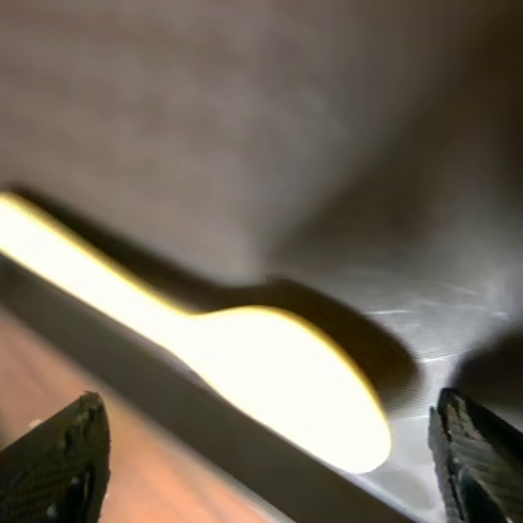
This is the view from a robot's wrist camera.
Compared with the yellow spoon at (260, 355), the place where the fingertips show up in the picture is lower.
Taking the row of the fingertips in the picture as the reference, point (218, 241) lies above it.
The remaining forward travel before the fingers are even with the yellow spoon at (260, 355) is 19 mm.
